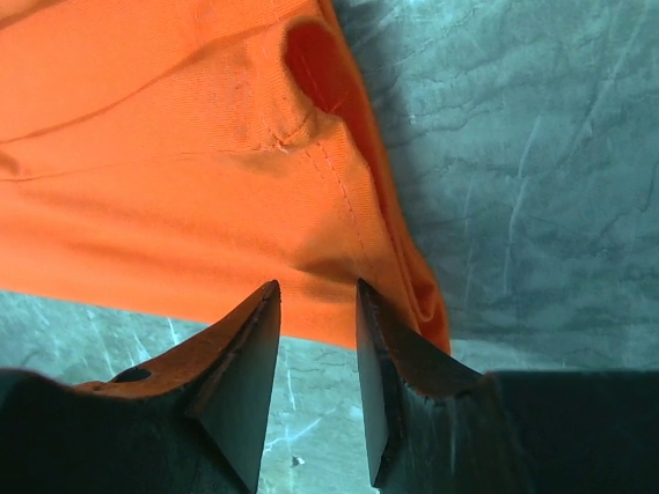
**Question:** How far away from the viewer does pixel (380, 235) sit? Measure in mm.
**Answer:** 126 mm.

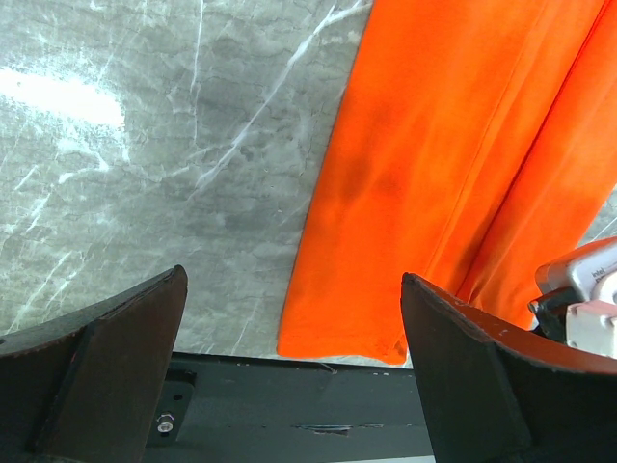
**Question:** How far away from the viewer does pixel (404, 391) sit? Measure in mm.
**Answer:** 344 mm.

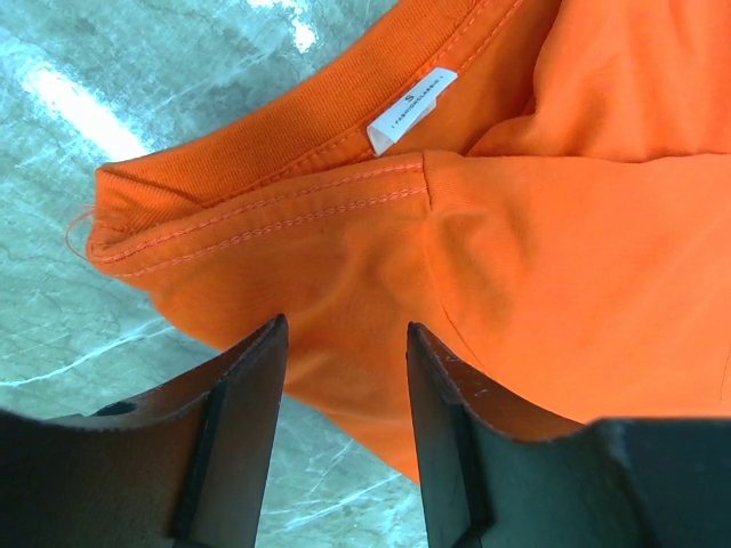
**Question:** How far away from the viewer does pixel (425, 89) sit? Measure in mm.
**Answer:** 139 mm.

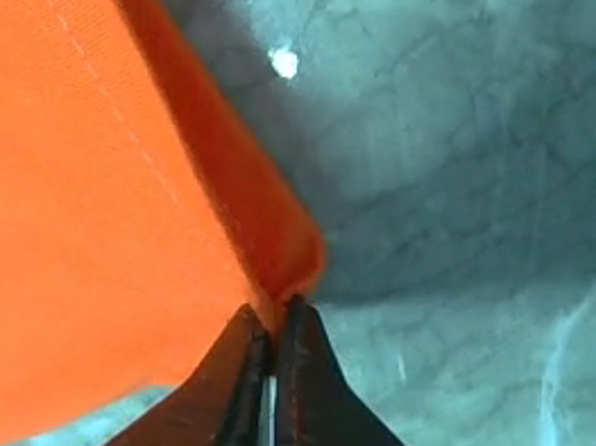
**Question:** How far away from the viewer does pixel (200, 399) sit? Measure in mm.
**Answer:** 101 mm.

